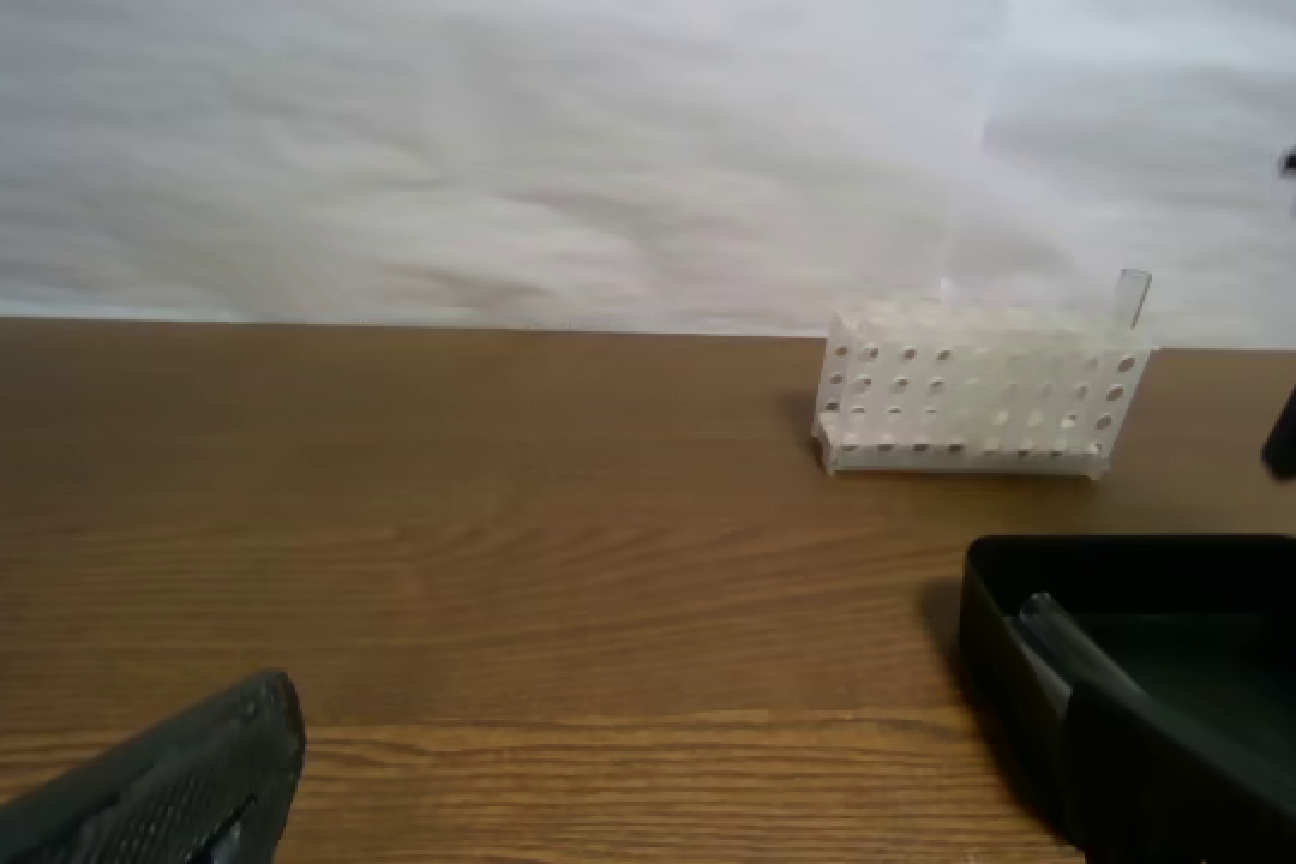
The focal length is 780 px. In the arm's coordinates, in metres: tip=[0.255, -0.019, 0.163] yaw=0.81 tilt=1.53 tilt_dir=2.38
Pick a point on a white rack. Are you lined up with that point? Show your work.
White rack: pixel (978, 392)
Where the gripper would land if lowered straight down: below the picture
Error right in the picture ≈ 0.164 m
Error up in the picture ≈ 0.361 m
Picture right, in the arm's axes = (cos(yaw), sin(yaw)) = (cos(0.81), sin(0.81)) = (0.689, 0.724)
Picture up, in the arm's axes = (-sin(yaw), cos(yaw)) = (-0.724, 0.689)
Move = error right * picture right + error up * picture up = 0.164 * (0.689, 0.724) + 0.361 * (-0.724, 0.689) = (-0.148, 0.367) m
Goal = tip + move = (0.255, -0.019) + (-0.148, 0.367) = (0.107, 0.348) m
Distance to move = sqrt((-0.148)^2 + 0.367^2) = 0.396 m
Lined up (within 0.02 m)? 0.396 >= 0.02, so no
